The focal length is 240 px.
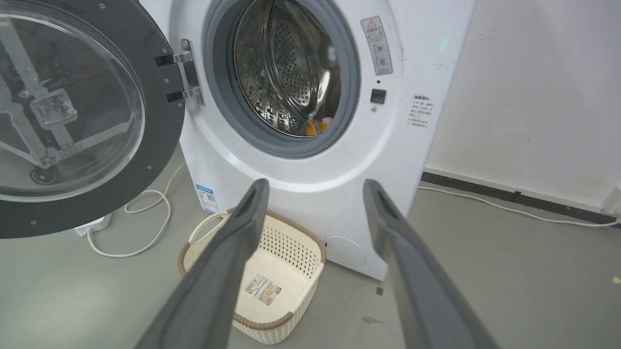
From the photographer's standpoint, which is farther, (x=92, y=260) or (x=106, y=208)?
(x=92, y=260)

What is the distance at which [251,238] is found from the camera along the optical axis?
8.7 centimetres

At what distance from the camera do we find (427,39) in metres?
0.304

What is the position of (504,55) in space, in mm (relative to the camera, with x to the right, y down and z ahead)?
(584, -352, 679)

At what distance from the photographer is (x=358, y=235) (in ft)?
1.805

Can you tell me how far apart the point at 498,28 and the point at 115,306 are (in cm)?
128.4

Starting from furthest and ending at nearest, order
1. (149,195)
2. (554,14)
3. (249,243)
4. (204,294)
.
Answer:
(149,195) > (554,14) > (249,243) > (204,294)

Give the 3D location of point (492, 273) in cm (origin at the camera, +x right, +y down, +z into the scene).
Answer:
(52.2, 28.4, 65.4)

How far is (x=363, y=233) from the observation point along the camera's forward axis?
0.540m

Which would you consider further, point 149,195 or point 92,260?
point 149,195

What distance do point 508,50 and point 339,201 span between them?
689 mm

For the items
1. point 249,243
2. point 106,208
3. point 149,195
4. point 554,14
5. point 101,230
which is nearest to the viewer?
point 249,243

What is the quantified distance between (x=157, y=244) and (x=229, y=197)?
0.943ft

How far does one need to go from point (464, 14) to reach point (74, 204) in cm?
69.7

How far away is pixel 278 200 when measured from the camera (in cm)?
60.9

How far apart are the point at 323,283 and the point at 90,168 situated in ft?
1.850

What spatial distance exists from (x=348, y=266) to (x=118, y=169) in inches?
21.82

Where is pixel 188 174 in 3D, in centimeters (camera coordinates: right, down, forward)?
(-53.3, 0.4, 105.0)

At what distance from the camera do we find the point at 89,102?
36.2 cm

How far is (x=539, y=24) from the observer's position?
61.1cm

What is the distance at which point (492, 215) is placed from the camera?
832 mm

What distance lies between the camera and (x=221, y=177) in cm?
66.3
